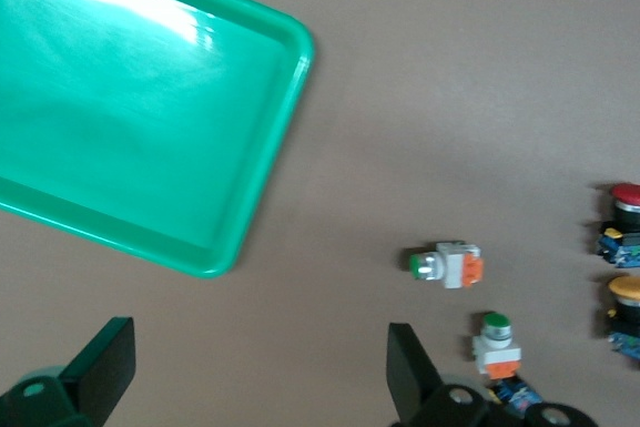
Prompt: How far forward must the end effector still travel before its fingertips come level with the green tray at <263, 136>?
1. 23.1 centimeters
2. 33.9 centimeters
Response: 1

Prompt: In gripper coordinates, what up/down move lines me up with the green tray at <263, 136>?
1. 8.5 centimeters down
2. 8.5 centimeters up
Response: 2

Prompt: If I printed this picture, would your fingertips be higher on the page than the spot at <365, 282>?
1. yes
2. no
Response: 2

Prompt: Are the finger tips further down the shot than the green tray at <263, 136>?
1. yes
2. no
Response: 1

